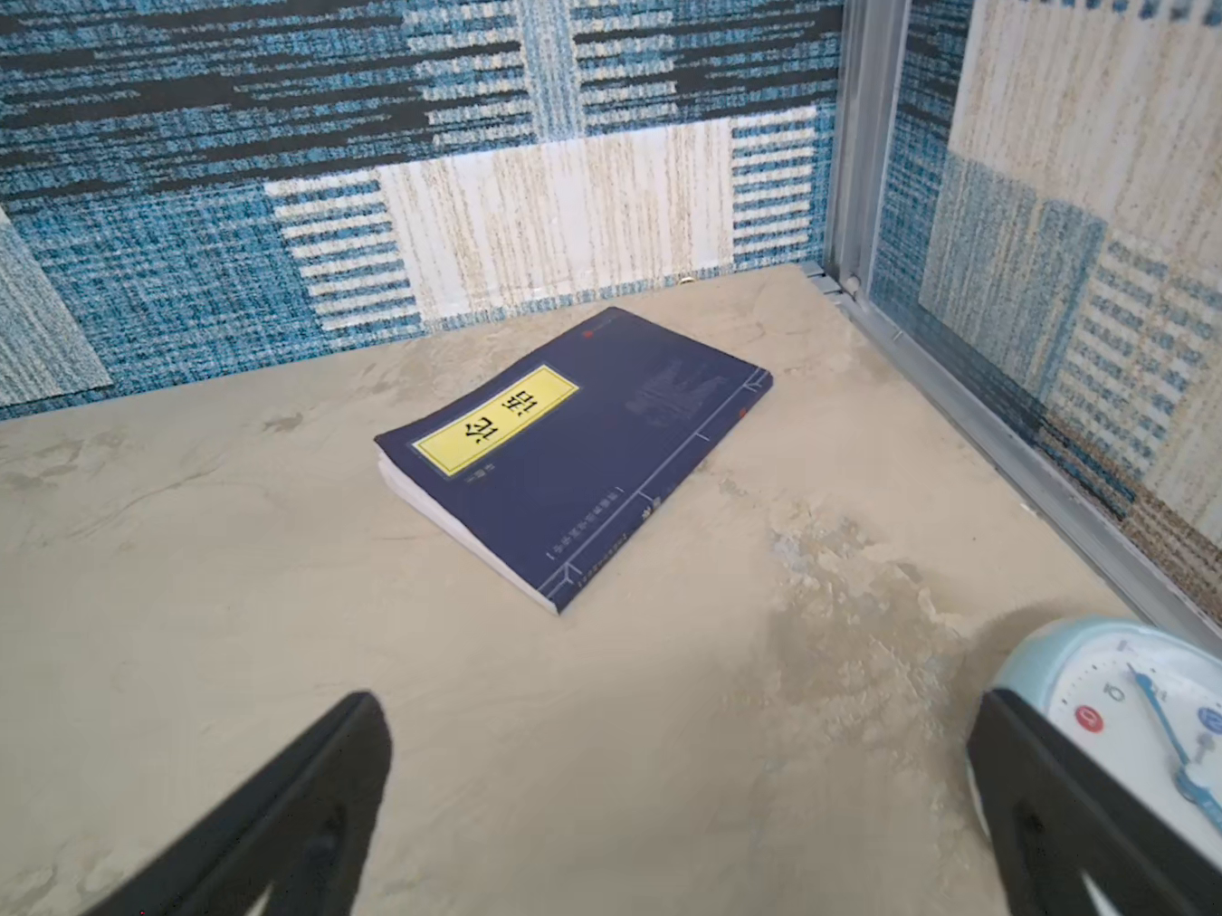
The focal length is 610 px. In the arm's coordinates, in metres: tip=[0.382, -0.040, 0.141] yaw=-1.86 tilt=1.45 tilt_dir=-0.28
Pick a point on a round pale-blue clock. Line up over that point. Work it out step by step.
Round pale-blue clock: at (1213, 789)
Spot straight below the gripper: below the picture
Offset right in the picture ≈ 0.143 m
Offset up in the picture ≈ 0.034 m
Picture right, in the arm's axes = (cos(yaw), sin(yaw)) = (cos(-1.86), sin(-1.86)) = (-0.285, -0.958)
Picture up, in the arm's axes = (-sin(yaw), cos(yaw)) = (0.958, -0.285)
Move = offset right × picture right + offset up × picture up = 0.143 × (-0.285, -0.958) + 0.034 × (0.958, -0.285) = (-0.008, -0.147) m
Target = tip + move = (0.382, -0.040) + (-0.008, -0.147) = (0.374, -0.187) m
Length of the move = √((-0.008)² + (-0.147)²) = 0.147 m
Lined up to begin with (within 0.02 m)? 0.147 ≥ 0.02, so no
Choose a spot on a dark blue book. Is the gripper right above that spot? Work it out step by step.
Dark blue book: at (573, 453)
Spot straight below the gripper: below the picture
Offset right in the picture ≈ -0.068 m
Offset up in the picture ≈ 0.209 m
Picture right, in the arm's axes = (cos(yaw), sin(yaw)) = (cos(-1.86), sin(-1.86)) = (-0.285, -0.958)
Picture up, in the arm's axes = (-sin(yaw), cos(yaw)) = (0.958, -0.285)
Move = offset right × picture right + offset up × picture up = -0.068 × (-0.285, -0.958) + 0.209 × (0.958, -0.285) = (0.220, 0.006) m
Target = tip + move = (0.382, -0.040) + (0.220, 0.006) = (0.602, -0.034) m
Length of the move = √(0.220² + 0.006²) = 0.220 m
Lined up (within 0.02 m)? 0.220 ≥ 0.02, so no
